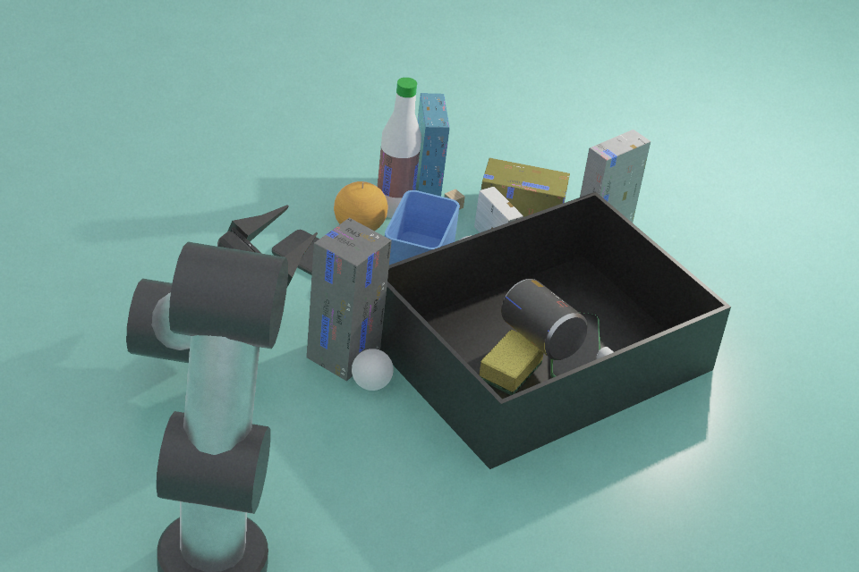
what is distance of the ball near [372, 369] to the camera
2.20 metres
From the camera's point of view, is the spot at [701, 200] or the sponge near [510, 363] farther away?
the spot at [701, 200]
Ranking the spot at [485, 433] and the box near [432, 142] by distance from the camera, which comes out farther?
the box near [432, 142]
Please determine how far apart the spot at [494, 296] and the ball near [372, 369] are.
0.29 metres
